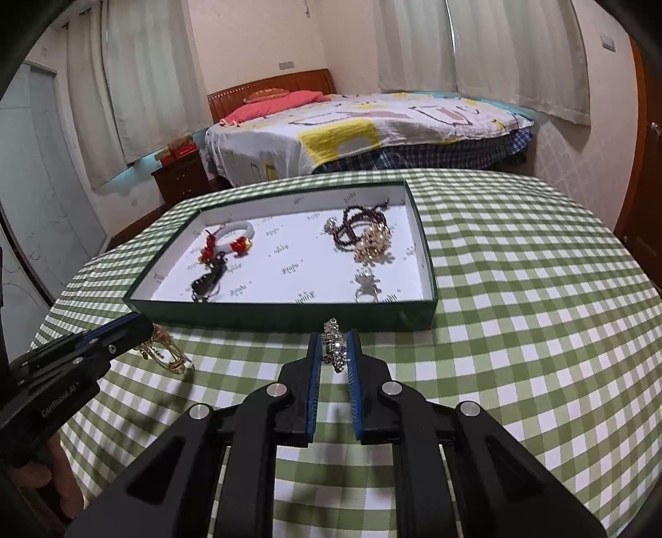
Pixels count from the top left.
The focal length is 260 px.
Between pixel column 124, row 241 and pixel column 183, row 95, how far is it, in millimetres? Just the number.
1495

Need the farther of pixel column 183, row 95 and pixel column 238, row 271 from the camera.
pixel column 183, row 95

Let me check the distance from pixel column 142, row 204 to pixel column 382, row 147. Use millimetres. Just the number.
2450

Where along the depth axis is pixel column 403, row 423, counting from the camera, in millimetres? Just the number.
60

